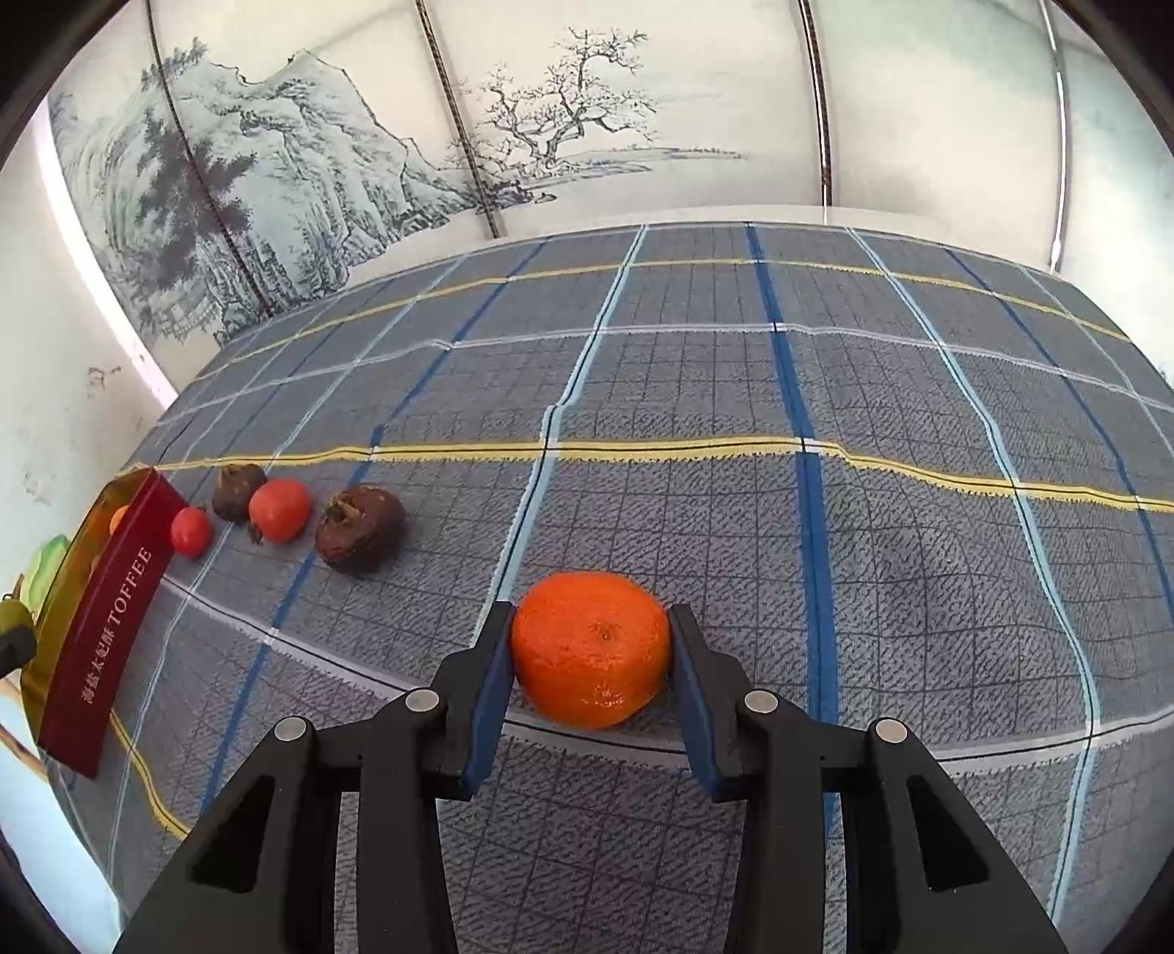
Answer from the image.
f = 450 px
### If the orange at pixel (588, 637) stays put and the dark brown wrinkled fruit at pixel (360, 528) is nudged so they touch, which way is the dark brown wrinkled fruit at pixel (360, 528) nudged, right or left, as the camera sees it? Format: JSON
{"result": "right"}

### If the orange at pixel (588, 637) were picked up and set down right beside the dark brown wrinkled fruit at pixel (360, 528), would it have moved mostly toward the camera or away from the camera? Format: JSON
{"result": "away from the camera"}

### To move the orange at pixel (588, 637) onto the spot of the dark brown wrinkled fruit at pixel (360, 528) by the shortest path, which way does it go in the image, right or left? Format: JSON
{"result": "left"}

